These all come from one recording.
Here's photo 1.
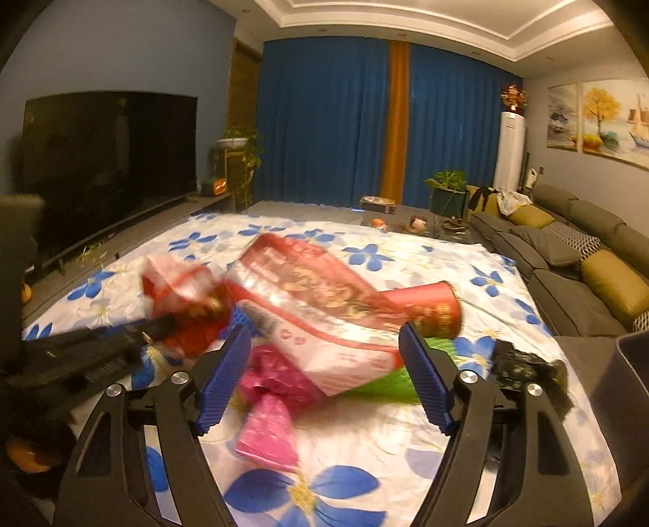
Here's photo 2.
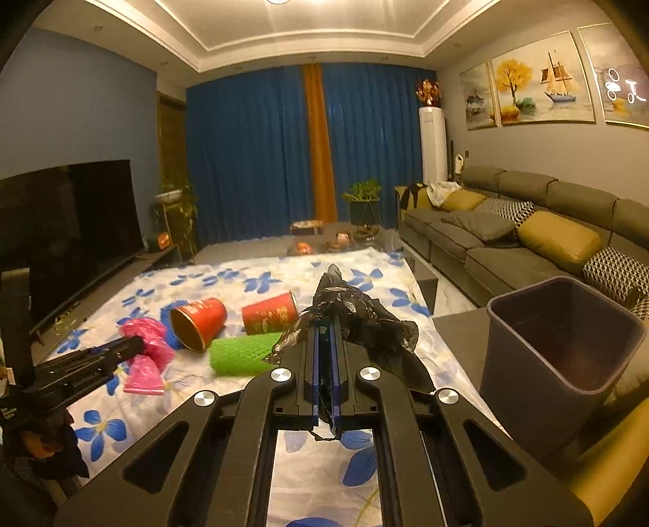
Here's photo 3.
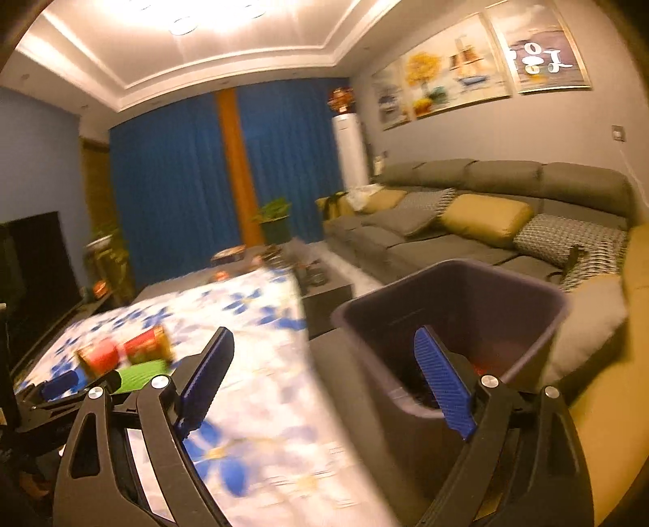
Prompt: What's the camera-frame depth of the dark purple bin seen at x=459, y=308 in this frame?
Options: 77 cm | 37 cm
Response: 37 cm

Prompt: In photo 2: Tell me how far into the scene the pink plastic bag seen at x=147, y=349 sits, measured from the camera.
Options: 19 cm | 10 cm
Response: 19 cm

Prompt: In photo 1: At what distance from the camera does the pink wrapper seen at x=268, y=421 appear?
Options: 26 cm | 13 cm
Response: 13 cm

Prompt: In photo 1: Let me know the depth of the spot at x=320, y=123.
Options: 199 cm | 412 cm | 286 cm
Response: 286 cm

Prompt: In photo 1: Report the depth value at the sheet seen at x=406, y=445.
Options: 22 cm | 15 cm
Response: 15 cm

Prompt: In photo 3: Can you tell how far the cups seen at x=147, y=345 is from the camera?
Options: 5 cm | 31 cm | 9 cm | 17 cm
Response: 31 cm

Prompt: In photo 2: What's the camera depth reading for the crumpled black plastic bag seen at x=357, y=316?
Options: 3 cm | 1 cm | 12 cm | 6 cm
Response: 12 cm

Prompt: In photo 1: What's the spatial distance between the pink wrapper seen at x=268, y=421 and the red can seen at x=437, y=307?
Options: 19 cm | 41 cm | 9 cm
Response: 19 cm

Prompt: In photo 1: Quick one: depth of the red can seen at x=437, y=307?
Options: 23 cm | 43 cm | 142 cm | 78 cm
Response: 23 cm

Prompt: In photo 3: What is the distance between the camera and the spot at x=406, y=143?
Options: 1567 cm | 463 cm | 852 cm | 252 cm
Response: 252 cm

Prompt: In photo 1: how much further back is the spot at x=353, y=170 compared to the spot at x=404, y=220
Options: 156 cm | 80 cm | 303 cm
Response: 156 cm

